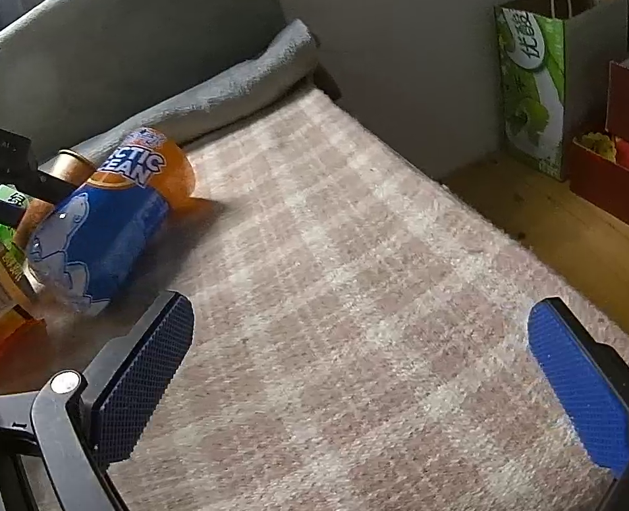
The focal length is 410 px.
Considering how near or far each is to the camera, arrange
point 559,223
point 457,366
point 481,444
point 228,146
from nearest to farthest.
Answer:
point 481,444 < point 457,366 < point 228,146 < point 559,223

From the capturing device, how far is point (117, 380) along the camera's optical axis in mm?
78

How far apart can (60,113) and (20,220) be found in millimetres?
156

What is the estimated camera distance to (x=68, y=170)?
25.7 cm

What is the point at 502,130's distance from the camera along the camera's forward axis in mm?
557

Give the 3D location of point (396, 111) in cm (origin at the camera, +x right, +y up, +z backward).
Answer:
(10.2, 18.0, -48.2)

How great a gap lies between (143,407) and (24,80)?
15.96 inches

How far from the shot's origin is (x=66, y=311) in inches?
9.75

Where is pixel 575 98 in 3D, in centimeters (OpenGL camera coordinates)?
(32.9, 18.8, -40.6)

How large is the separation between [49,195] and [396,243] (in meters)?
0.226

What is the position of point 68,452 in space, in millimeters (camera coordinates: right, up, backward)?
(-44, -37, -56)

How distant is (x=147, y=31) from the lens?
33.3 cm

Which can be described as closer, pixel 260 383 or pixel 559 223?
pixel 260 383

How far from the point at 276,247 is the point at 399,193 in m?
0.074

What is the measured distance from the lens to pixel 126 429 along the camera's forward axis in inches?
3.08

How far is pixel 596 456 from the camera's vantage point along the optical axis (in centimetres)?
6.5

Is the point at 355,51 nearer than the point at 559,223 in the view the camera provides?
Yes

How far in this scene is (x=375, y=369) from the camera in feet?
0.506

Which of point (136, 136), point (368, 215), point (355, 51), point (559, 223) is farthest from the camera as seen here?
point (559, 223)

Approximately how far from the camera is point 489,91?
1.665 ft

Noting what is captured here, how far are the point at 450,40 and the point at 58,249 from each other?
18.96 inches

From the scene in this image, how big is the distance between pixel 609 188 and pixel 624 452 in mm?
485

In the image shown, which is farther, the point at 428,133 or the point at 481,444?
the point at 428,133
